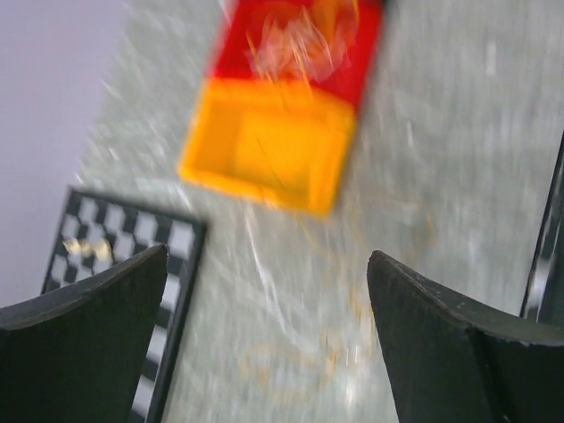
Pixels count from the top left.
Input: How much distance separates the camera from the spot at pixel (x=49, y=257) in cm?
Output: 63.6 centimetres
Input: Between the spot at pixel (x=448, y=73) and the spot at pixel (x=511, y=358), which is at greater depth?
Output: the spot at pixel (x=448, y=73)
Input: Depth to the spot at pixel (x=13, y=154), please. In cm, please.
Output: 56.0 centimetres
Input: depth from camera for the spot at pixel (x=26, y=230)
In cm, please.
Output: 60.0 centimetres
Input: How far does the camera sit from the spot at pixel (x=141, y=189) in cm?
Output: 55.9 centimetres
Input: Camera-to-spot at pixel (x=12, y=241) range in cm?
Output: 58.5 centimetres
